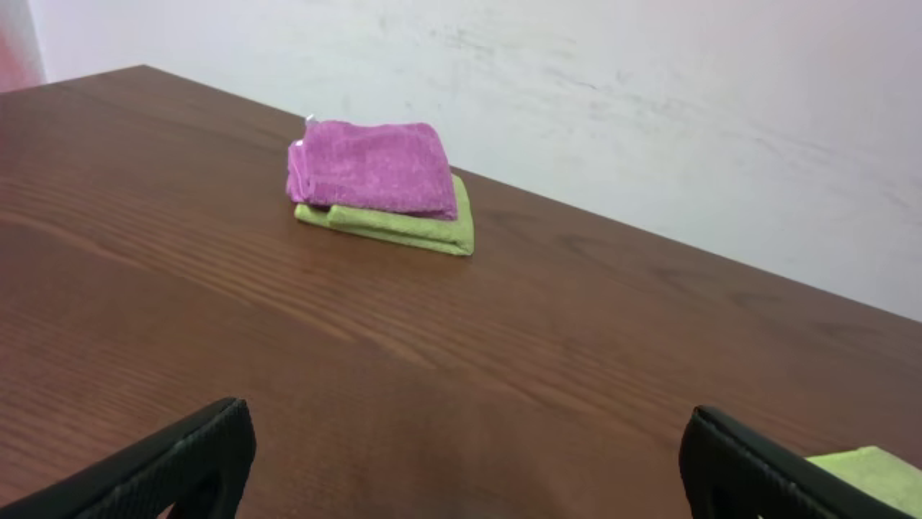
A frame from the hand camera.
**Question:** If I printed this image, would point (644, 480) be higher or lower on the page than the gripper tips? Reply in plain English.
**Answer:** Point (644, 480) is lower in the image.

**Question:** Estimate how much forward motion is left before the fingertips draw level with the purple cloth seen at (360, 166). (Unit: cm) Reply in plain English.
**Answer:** Projected onto the approach axis, the distance from the fingertips to the purple cloth seen at (360, 166) comes to 36.3 centimetres.

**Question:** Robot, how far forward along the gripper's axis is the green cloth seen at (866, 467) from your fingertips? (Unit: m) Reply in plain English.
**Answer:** Only counting the approach direction, the green cloth seen at (866, 467) is forward of the fingertip plane by 0.178 metres.

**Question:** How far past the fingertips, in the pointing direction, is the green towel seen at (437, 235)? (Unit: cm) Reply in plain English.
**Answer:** The forward offset of the green towel seen at (437, 235) from the gripper's fingertips along the tool axis is 33.5 centimetres.

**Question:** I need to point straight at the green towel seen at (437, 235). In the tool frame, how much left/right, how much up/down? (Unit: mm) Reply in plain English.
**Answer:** To line the gripper up with the green towel seen at (437, 235) in its own frame, it should move 26 millimetres to the left and 101 millimetres down.

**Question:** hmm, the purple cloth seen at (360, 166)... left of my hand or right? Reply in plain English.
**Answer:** To center on the purple cloth seen at (360, 166), the arm must translate left.

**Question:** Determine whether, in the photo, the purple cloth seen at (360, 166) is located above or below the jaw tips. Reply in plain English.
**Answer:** The purple cloth seen at (360, 166) appears above the jaw tips in the photo.

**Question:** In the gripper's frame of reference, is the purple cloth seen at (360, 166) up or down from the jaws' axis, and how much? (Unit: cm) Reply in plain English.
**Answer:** The up/down move of the end effector in its own frame that lines it up with the purple cloth seen at (360, 166) is 4.2 centimetres down.

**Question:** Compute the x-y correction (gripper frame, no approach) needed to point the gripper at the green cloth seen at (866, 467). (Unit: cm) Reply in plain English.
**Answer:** Aligning the claw with the green cloth seen at (866, 467) in the gripper's frame takes 30.8 centimetres to the right and 22.6 centimetres down.

